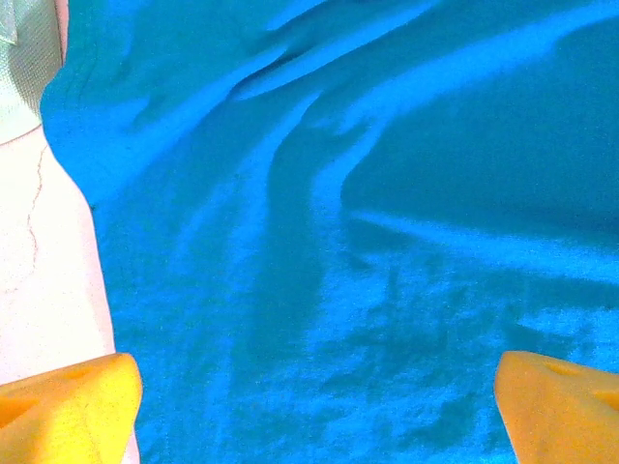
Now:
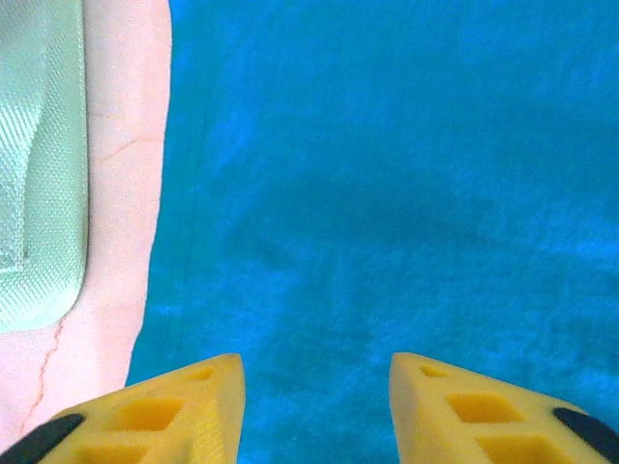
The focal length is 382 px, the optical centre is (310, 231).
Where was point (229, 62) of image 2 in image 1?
out of view
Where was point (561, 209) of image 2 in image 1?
out of view
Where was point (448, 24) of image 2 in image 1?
out of view
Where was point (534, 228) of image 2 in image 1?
out of view
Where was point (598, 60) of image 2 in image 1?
out of view
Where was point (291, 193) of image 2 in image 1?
out of view
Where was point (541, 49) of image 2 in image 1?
out of view
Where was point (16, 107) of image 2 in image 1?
out of view
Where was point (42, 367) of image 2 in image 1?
[38, 164]
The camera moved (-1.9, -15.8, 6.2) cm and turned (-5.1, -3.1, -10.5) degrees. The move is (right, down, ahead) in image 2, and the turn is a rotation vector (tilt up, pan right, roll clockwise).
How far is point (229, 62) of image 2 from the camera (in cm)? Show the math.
In image 1: out of view, so can't triangulate
Estimated depth ~ 13.4 cm
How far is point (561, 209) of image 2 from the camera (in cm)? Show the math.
In image 1: out of view, so can't triangulate
Estimated depth ~ 10.1 cm
